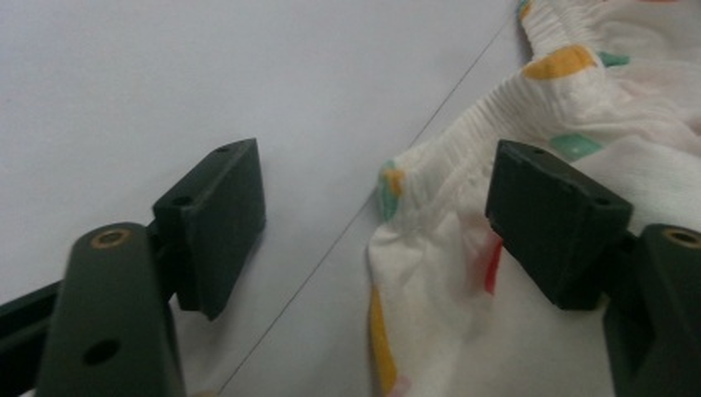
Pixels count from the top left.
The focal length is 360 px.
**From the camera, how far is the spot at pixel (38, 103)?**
9.5 cm

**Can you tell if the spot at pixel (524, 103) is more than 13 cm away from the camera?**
nope

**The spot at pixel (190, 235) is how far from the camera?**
6.4 cm

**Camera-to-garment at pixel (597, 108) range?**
9.2 cm

